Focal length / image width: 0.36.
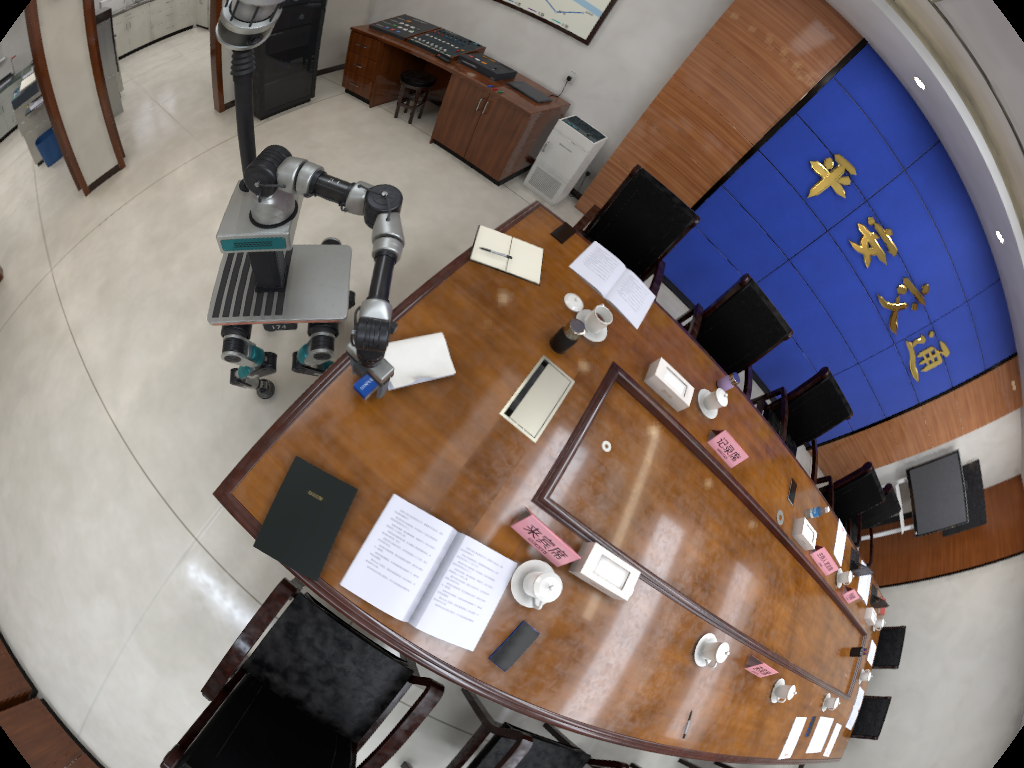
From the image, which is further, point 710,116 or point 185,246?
point 710,116

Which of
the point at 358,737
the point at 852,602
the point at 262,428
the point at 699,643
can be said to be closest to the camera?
the point at 358,737

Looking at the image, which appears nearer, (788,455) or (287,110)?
(788,455)

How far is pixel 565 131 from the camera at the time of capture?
2349 millimetres

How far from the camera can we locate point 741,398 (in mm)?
1701

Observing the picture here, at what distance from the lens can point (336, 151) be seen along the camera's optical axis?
2.303 meters

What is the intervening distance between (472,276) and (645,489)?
1.009 m

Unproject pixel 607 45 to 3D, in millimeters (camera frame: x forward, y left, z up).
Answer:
(1917, -725, 2570)

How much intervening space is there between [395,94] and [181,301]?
9.202 ft

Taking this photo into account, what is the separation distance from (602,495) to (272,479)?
1022 mm

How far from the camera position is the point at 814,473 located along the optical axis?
2.033 metres

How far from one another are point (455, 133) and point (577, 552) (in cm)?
300.2

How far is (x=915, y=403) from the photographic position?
2.037 m

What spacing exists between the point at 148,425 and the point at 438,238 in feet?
6.892

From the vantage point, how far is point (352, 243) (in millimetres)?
2059

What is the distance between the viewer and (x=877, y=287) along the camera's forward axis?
1.829 m

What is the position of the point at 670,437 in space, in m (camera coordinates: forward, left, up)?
(1.418, -0.650, -0.220)

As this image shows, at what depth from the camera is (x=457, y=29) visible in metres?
2.265

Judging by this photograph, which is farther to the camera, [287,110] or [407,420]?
[287,110]

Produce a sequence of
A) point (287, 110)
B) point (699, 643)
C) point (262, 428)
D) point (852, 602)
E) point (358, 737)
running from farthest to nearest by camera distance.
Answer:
1. point (287, 110)
2. point (852, 602)
3. point (262, 428)
4. point (699, 643)
5. point (358, 737)

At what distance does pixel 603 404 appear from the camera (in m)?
1.343

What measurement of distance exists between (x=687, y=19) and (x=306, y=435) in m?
3.264

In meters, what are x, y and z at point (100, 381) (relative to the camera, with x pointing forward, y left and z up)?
(1.126, 2.264, 0.014)
